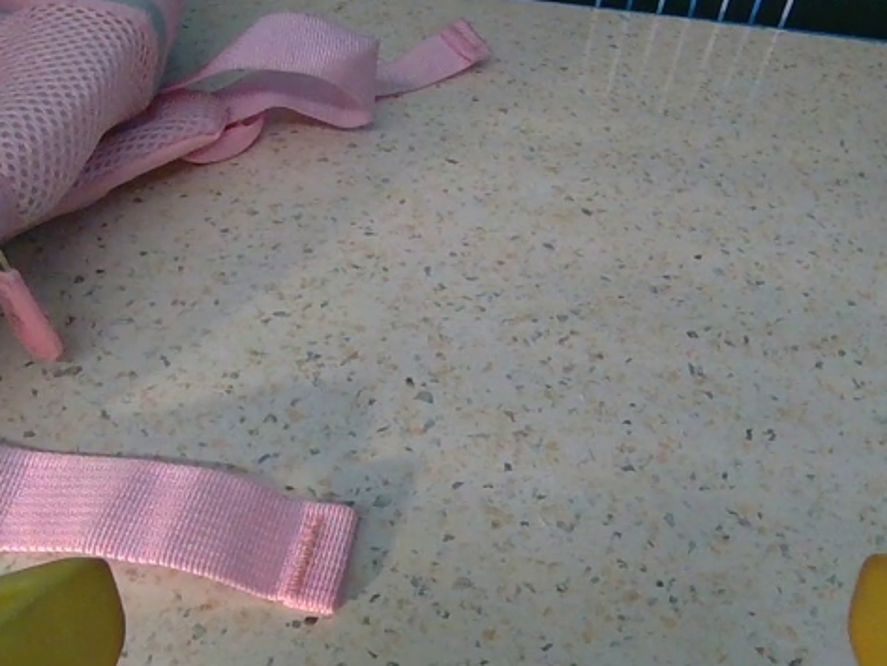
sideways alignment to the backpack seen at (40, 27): left 13.0 centimetres
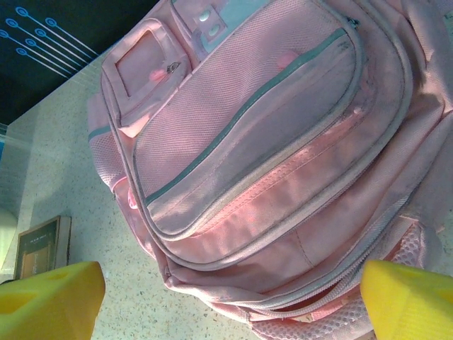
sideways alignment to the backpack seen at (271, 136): right 2.6 centimetres
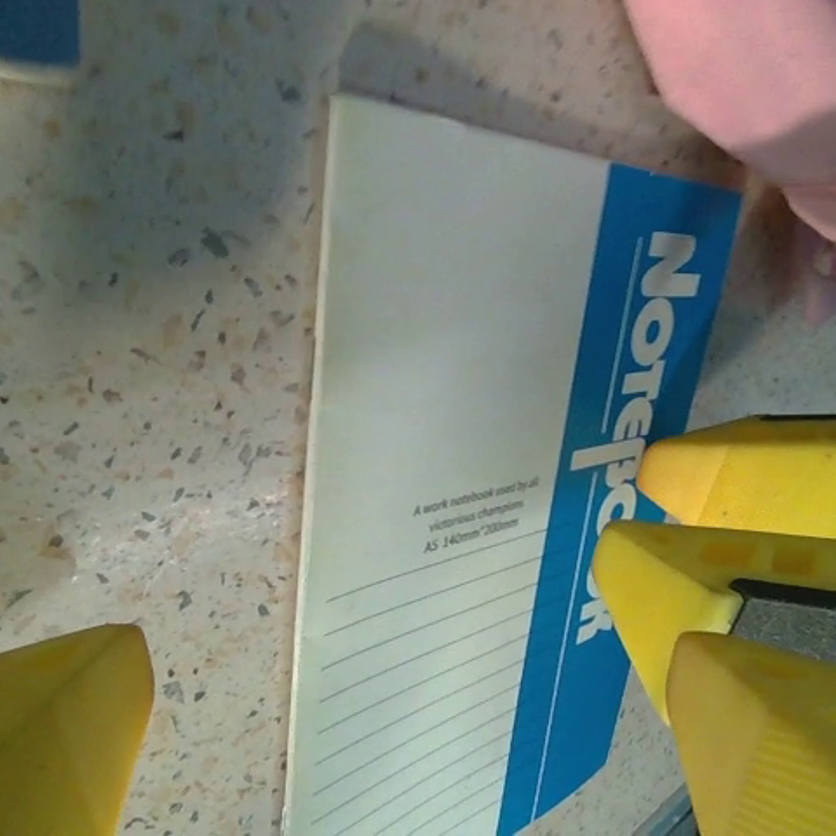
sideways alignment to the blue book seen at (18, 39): left 4.6 centimetres
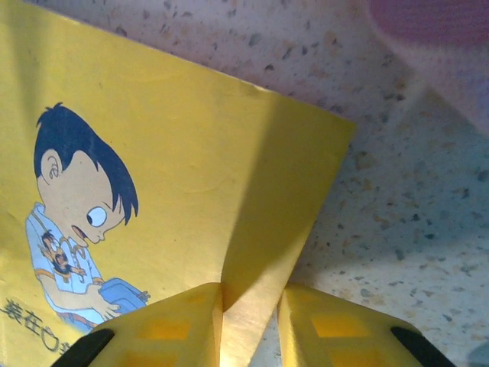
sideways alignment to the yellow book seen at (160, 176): left 2.7 centimetres
